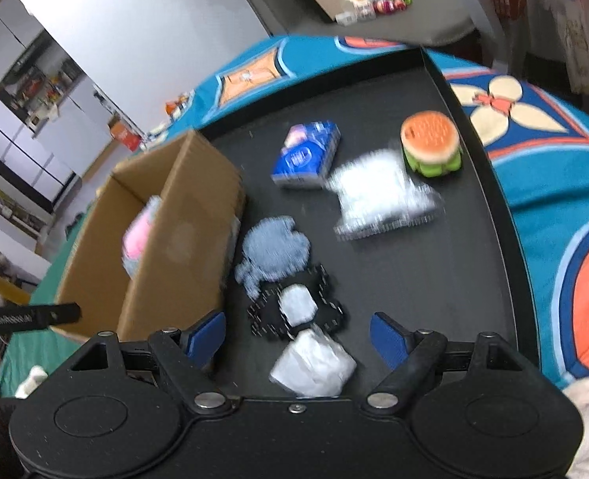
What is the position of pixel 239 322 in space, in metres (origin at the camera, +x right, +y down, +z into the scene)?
(-0.044, 0.067, 0.227)

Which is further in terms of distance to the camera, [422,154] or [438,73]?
[438,73]

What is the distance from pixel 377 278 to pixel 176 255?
14.3 centimetres

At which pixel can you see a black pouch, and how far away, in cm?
[297,308], 19.5 cm

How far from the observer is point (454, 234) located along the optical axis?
186 millimetres

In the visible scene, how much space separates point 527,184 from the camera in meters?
0.17

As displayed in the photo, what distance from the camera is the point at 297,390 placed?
0.16 m

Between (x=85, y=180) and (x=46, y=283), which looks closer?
(x=46, y=283)

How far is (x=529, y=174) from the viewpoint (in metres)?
0.17

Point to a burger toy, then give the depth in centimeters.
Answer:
[431, 142], 19.5 centimeters

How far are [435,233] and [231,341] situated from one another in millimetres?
176

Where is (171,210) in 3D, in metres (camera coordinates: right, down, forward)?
(-0.090, -0.021, 0.202)

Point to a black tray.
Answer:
(427, 268)

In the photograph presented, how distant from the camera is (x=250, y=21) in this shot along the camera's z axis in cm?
128.6

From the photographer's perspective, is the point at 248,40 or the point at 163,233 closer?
the point at 163,233

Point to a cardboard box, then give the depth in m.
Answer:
[183,237], 0.207 m

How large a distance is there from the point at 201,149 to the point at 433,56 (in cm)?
29.9

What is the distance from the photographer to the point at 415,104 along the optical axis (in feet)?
0.84

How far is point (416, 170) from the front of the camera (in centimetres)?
22.2

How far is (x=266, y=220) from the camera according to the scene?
0.895 ft

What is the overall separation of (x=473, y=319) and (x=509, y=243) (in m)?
0.05

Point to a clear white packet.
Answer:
(384, 193)

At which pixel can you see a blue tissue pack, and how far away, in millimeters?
(307, 154), 259 millimeters
